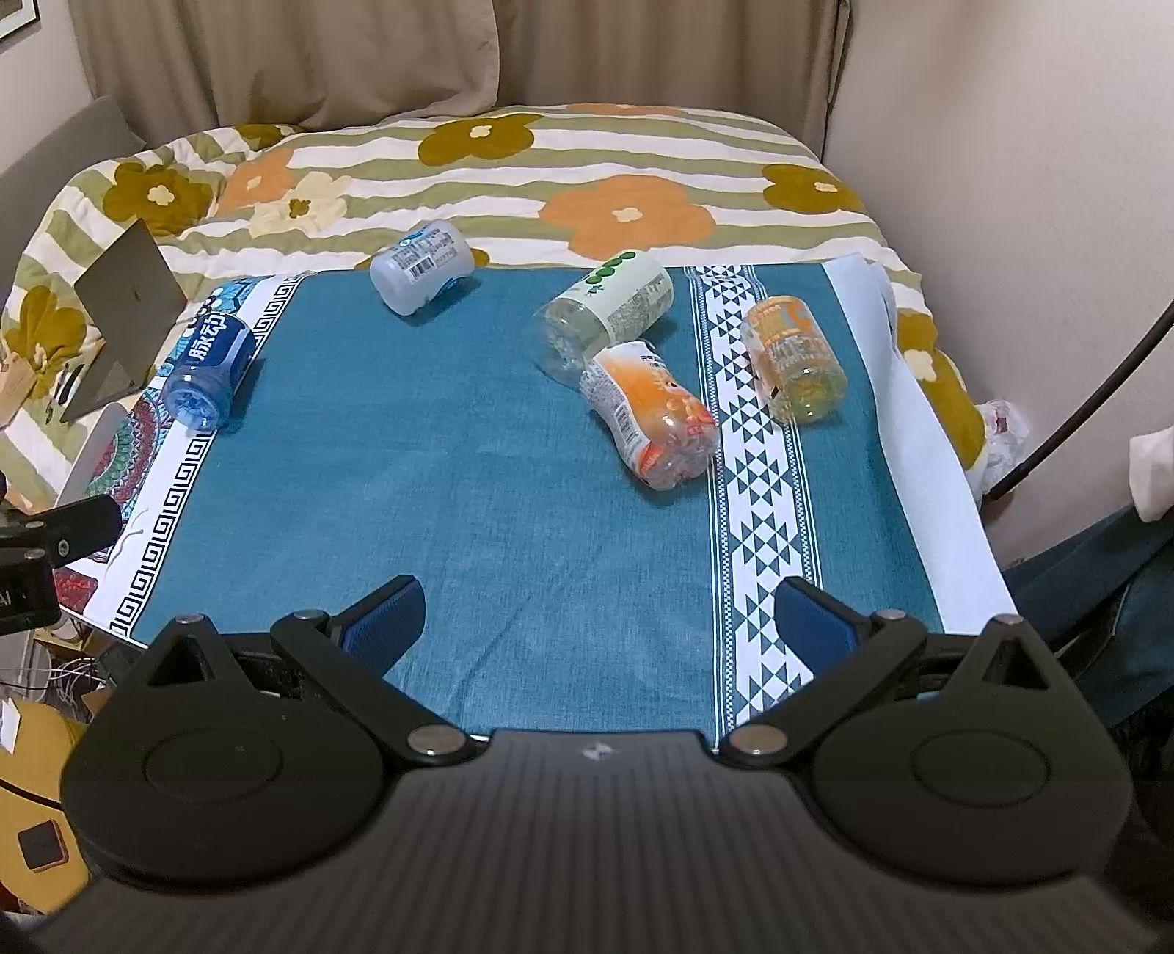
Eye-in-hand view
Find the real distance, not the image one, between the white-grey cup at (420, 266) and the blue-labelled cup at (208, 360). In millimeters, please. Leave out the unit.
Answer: 195
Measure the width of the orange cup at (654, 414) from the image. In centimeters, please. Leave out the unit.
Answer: 5.3
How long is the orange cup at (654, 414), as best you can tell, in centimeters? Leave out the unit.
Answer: 9.9
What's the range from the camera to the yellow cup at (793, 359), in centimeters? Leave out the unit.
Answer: 34.4
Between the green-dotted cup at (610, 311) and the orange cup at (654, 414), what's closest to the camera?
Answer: orange cup
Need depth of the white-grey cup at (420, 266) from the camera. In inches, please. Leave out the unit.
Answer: 16.2
